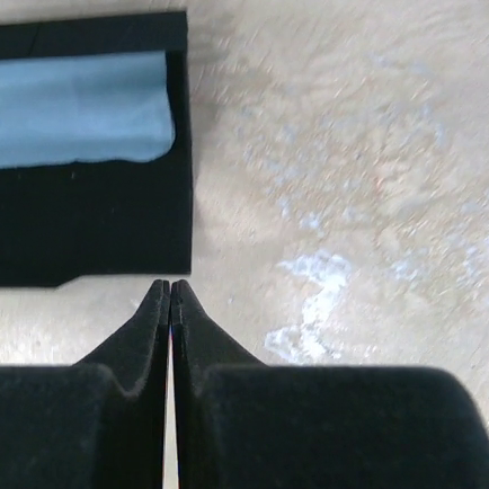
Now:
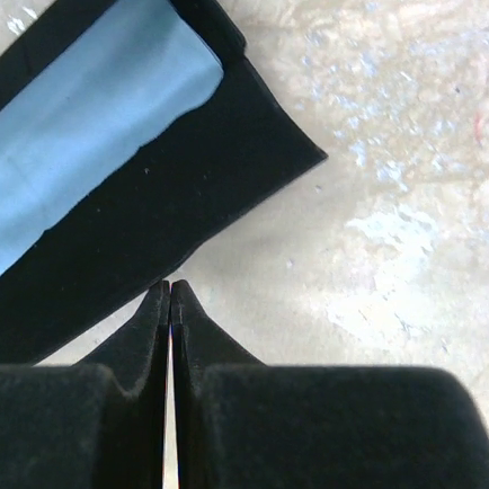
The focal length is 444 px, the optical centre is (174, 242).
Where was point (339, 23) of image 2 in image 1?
[264, 101]
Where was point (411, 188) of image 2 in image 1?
[328, 235]
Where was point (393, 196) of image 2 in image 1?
[314, 241]
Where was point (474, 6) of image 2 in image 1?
[367, 92]
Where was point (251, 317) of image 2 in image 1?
hidden
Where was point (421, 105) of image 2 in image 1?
[331, 168]
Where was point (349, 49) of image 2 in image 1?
[273, 122]
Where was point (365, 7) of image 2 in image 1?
[283, 90]
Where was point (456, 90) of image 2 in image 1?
[358, 157]
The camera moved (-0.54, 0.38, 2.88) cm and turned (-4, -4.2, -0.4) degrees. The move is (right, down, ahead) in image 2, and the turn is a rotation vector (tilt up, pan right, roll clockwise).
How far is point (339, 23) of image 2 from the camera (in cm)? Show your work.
In image 1: (264, 101)
Lens distortion: small
Without the rotation = (264, 101) rotated by (4, 4.2, 0.4) degrees = (302, 64)
Parallax in y = 64 - 23 = 41 px
Pixels from centre = 64 - 242 = -178 px
Depth = (focal length × move down - pixels from centre × move ahead) / parallax = (444 × 0.38 - (-178) × 2.88) / 41 = (168.72 - (-512.64)) / 41 = 681.36 / 41 = 16.6 cm
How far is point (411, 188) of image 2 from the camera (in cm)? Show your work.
In image 1: (328, 235)
Lens distortion: small
Without the rotation = (328, 235) rotated by (4, 4.2, 0.4) degrees = (366, 204)
Parallax in x = 366 - 411 = -45 px
Pixels from centre = 366 - 174 = 192 px
Depth = (focal length × move right - pixels from centre × move ahead) / parallax = (444 × (-0.54) - 192 × 2.88) / (-45) = (-239.76 - 552.96) / (-45) = -792.72 / (-45) = 17.6 cm
